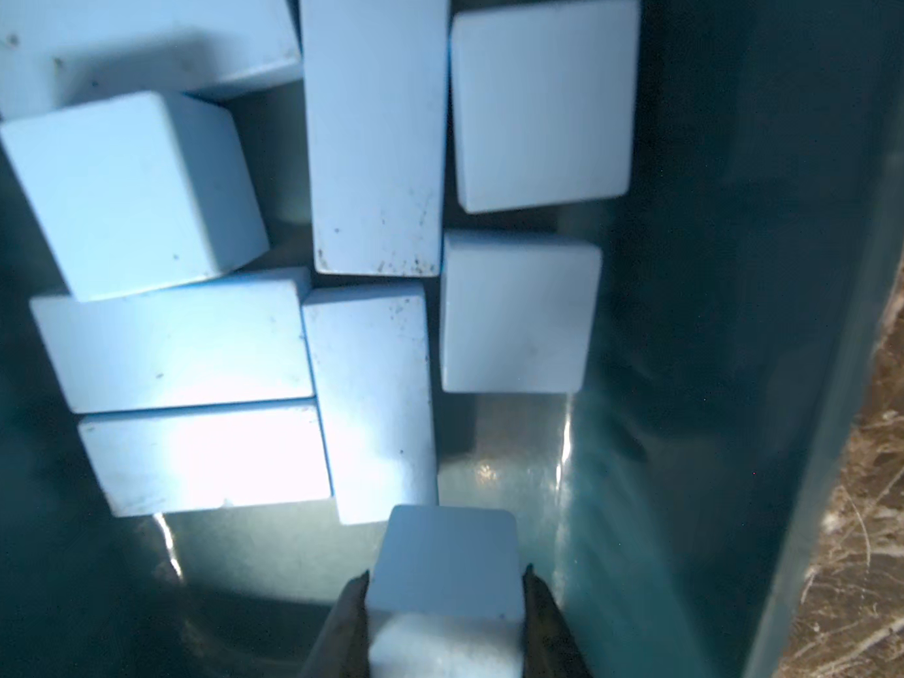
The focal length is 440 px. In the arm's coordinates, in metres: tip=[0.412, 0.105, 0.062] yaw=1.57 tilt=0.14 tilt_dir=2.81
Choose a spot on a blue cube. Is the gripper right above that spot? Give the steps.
Blue cube: at (445, 557)
Going straight down, the gripper lands at: (440, 600)
Offset right in the image ≈ 0.001 m
Offset up in the image ≈ 0.011 m
Image right, in the arm's axes = (cos(yaw), sin(yaw)) = (cos(1.57), sin(1.57)) = (0.001, 1.000)
Image up, in the arm's axes = (-sin(yaw), cos(yaw)) = (-1.000, 0.001)
Move = offset right · image right + offset up · image up = 0.001 · (0.001, 1.000) + 0.011 · (-1.000, 0.001) = (-0.011, 0.001) m
Target = tip + move = (0.412, 0.105) + (-0.011, 0.001) = (0.401, 0.106) m
Distance to move = √((-0.011)² + 0.001²) = 0.011 m
Lined up (within 0.02 m)? 0.011 < 0.02, so yes
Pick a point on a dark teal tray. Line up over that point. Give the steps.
Dark teal tray: at (765, 287)
Going straight down, the gripper lands at: (440, 600)
Offset right in the image ≈ 0.048 m
Offset up in the image ≈ 0.065 m
Image right, in the arm's axes = (cos(yaw), sin(yaw)) = (cos(1.57), sin(1.57)) = (0.001, 1.000)
Image up, in the arm's axes = (-sin(yaw), cos(yaw)) = (-1.000, 0.001)
Move = offset right · image right + offset up · image up = 0.048 · (0.001, 1.000) + 0.065 · (-1.000, 0.001) = (-0.065, 0.048) m
Target = tip + move = (0.412, 0.105) + (-0.065, 0.048) = (0.347, 0.153) m
Distance to move = √((-0.065)² + 0.048²) = 0.081 m
Lined up before moving (within 0.02 m)? 0.081 ≥ 0.02, so no
